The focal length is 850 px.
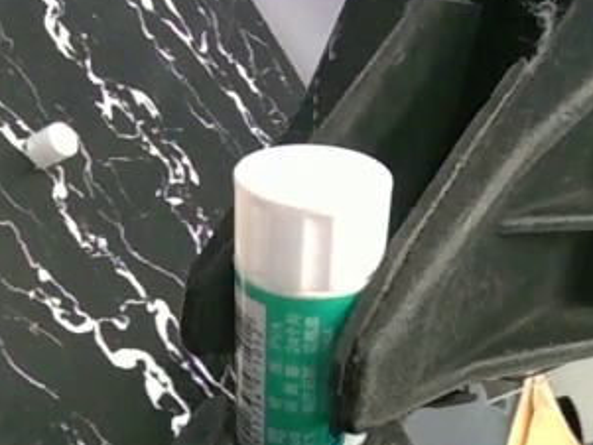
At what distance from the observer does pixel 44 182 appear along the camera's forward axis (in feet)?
1.612

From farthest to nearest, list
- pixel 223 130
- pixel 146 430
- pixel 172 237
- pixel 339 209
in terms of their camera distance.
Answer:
pixel 223 130 > pixel 172 237 > pixel 146 430 > pixel 339 209

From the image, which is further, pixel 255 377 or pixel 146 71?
pixel 146 71

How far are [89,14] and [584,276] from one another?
48.6 centimetres

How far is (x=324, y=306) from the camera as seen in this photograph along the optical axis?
0.341 ft

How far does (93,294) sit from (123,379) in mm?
52

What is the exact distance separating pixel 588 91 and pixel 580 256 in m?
0.037

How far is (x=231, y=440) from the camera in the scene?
12.1 cm

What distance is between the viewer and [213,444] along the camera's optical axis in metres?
0.115

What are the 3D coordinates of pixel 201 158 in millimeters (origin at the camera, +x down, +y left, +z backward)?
(-45, 68, -629)

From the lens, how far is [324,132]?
0.134 m

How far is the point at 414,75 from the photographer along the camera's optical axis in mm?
146

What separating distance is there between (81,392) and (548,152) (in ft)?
1.254

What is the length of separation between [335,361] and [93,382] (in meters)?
0.391

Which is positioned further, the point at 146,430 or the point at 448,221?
the point at 146,430

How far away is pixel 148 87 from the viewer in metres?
0.604

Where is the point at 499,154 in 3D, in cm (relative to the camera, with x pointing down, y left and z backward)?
(-0.9, -2.7, -11.5)

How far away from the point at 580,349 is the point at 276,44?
0.675 metres

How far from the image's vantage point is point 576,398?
10.524 ft

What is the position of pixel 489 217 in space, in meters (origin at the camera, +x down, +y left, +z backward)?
(0.000, -0.026, -0.116)

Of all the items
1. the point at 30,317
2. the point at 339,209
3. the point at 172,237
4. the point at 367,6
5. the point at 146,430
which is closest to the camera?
the point at 339,209

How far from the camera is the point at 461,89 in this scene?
0.162m

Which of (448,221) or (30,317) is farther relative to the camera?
(30,317)
